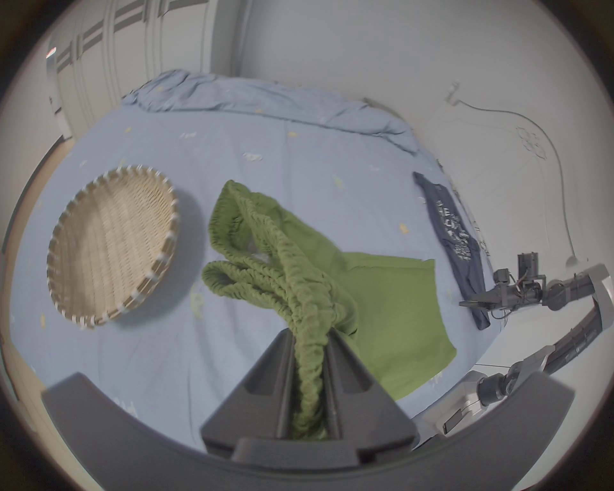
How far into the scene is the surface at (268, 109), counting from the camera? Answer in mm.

501 millimeters

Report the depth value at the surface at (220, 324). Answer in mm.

213 millimeters

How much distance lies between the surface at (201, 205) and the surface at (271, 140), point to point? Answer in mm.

295 millimeters

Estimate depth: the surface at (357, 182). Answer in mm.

452 millimeters

